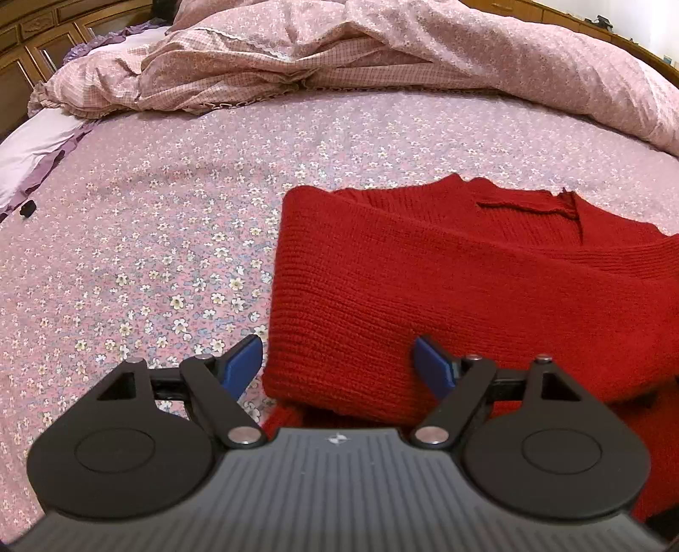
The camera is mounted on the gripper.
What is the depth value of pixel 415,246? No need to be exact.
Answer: 7 inches.
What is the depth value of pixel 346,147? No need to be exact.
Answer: 14 inches.
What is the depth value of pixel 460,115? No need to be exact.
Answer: 16 inches.
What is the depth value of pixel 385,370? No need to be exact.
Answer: 6 inches.
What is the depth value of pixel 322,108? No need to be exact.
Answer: 17 inches.
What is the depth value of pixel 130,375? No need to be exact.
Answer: 3 inches.
